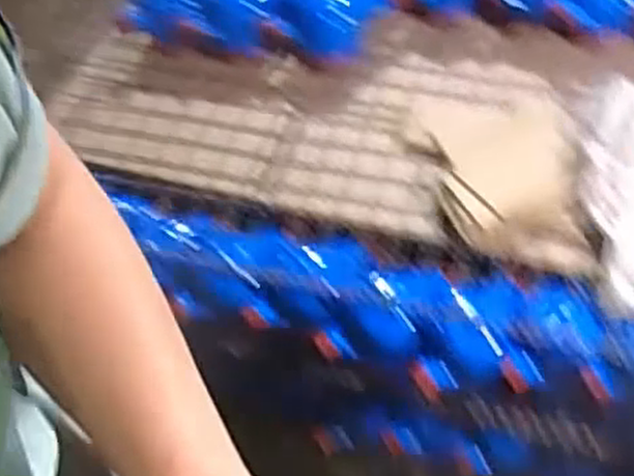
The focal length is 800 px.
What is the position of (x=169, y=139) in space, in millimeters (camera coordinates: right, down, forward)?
(-167, -112, 922)

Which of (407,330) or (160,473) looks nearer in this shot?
(160,473)

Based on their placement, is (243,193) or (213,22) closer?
(243,193)

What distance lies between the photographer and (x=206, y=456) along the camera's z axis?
0.408 m

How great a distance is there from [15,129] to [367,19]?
28.89 inches

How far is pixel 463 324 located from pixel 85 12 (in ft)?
2.093

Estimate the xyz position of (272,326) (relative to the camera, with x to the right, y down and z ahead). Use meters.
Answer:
(-0.045, 0.091, 0.828)

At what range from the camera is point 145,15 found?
1010 mm

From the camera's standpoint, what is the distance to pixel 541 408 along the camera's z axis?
767mm

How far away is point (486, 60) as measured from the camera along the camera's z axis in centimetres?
98.6

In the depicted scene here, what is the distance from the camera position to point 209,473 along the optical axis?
1.319 ft

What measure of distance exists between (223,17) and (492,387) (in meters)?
0.544

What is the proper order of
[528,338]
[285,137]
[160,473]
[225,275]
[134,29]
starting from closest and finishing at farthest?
[160,473], [528,338], [225,275], [285,137], [134,29]

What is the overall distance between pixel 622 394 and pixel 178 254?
0.462 meters

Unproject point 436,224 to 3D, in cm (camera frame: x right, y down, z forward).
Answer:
(12.2, -1.4, 81.4)

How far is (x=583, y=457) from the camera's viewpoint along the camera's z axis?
783 millimetres

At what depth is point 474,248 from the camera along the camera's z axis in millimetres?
789

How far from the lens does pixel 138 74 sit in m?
1.006

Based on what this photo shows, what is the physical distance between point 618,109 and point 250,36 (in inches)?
17.26

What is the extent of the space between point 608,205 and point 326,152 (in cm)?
30.5

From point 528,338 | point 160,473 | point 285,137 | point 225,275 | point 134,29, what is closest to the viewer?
point 160,473

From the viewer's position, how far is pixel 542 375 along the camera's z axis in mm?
749

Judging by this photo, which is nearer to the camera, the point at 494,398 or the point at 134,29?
the point at 494,398
